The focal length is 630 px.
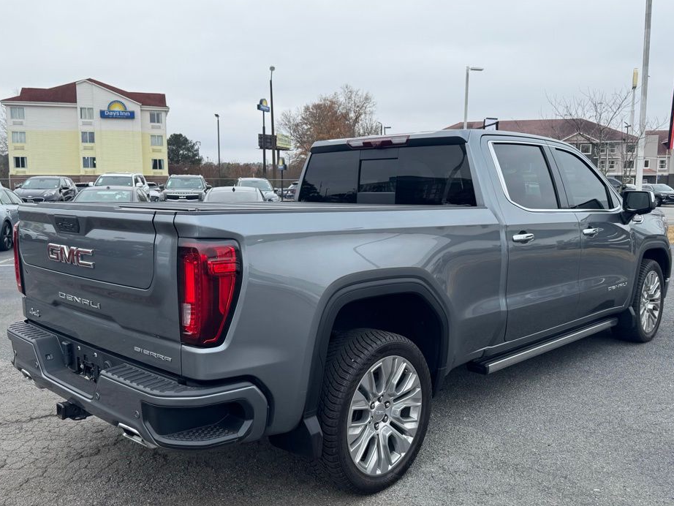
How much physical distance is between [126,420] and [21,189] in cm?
2624

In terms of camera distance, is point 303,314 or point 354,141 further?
point 354,141

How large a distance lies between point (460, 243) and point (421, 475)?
131 cm

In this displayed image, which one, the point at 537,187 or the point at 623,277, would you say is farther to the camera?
the point at 623,277

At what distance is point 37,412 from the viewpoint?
4.25 metres

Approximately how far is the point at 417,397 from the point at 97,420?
2193mm

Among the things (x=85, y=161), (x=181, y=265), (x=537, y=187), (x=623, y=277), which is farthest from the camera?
(x=85, y=161)

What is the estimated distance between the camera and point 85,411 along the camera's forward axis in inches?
117

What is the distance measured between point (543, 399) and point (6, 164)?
78.9 m

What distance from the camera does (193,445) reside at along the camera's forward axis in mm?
2529

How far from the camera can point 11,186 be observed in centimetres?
5156

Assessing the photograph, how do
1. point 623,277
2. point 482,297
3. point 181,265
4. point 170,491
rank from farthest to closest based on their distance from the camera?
point 623,277 → point 482,297 → point 170,491 → point 181,265

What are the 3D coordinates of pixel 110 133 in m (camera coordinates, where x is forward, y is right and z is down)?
(63.33, -22.94, -12.07)

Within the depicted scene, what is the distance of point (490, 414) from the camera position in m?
4.25

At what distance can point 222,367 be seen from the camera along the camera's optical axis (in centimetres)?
253

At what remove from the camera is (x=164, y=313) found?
260 centimetres

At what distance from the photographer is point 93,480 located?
10.8 feet

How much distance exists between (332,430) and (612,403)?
254cm

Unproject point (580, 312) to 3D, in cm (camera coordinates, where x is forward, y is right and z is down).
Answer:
(486, 188, 46)

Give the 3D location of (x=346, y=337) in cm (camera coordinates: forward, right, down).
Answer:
(313, 5, 42)

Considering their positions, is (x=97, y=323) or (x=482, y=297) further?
(x=482, y=297)

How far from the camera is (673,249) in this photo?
14.5 m

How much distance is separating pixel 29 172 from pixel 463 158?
67981mm
